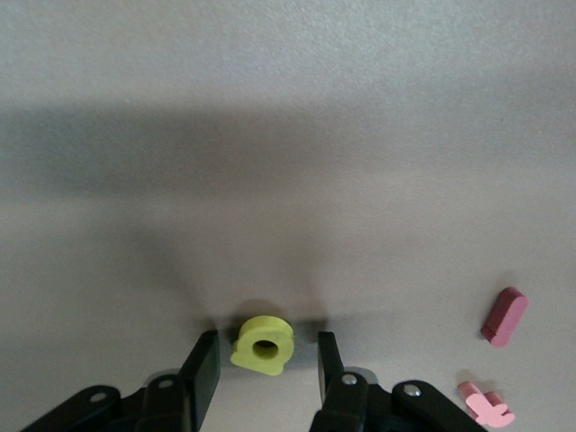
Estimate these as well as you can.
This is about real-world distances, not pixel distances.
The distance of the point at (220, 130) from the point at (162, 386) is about 8.8 centimeters.
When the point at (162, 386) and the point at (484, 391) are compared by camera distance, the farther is the point at (484, 391).
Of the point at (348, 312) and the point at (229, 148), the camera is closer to the point at (229, 148).
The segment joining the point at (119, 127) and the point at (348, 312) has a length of 11.7 centimeters.
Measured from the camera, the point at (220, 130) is 12.2 centimeters away.
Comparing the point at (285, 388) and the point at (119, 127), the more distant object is the point at (285, 388).
